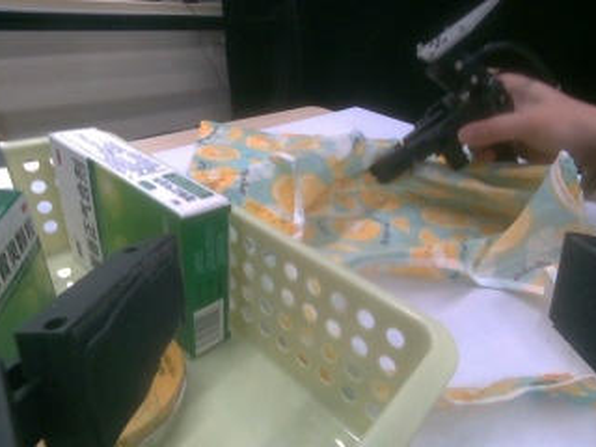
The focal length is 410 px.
- From where the camera stands, is the spot at pixel column 369, row 252 or the spot at pixel column 151, row 194 closer?
- The spot at pixel column 151, row 194.
- How much farther off is the spot at pixel column 45, row 69 than the spot at pixel column 528, row 136?
- 1015 millimetres.
- Give me the depth of the green boxes at column 133, row 218.
- 220 millimetres.
